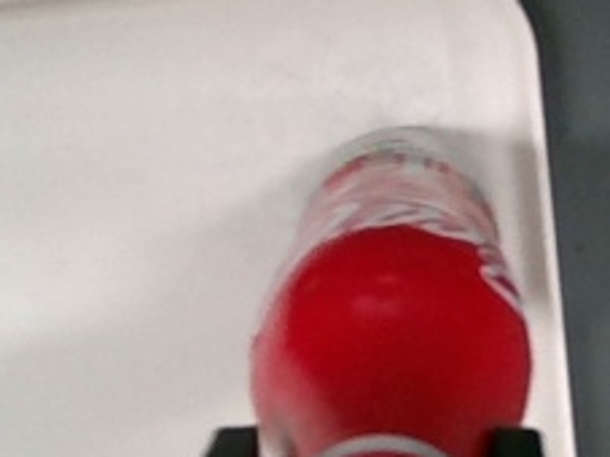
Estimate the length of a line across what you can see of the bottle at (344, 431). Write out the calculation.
True size: about 3.4 cm
Edge pixels: (264, 431), (490, 431)
Size in pixels = 490 - 264 = 226 px
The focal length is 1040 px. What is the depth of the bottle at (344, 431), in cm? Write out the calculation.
Depth = focal length * true size / size in pixels = 1040 * 3.4 / 226 = 15.6 cm
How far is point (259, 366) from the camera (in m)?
0.171
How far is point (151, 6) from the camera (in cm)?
28.6
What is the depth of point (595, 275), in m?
0.300
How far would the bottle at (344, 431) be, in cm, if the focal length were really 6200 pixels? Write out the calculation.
Depth = focal length * true size / size in pixels = 6200 * 3.4 / 226 = 93.3 cm
